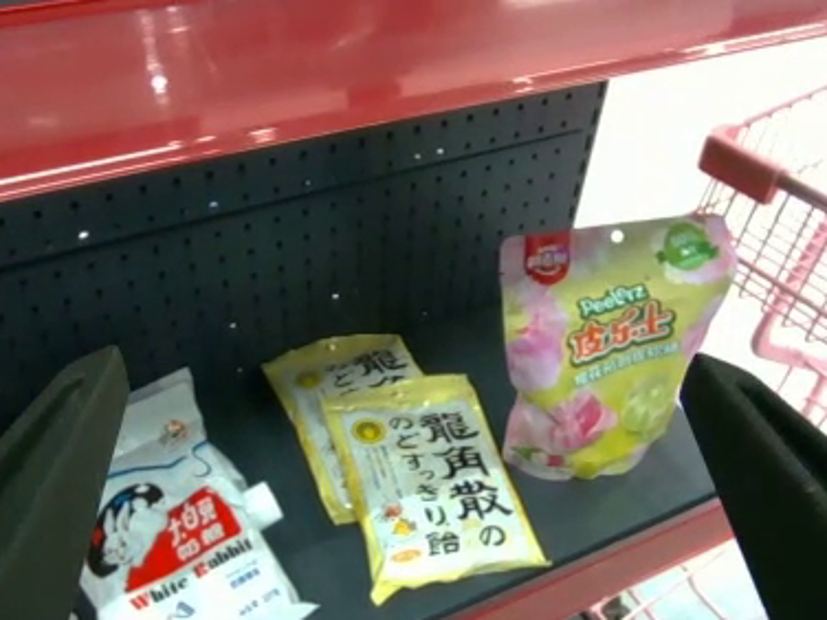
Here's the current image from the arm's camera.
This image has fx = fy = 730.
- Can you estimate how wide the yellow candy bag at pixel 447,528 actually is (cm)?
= 11.9
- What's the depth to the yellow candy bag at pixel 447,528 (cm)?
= 53.3
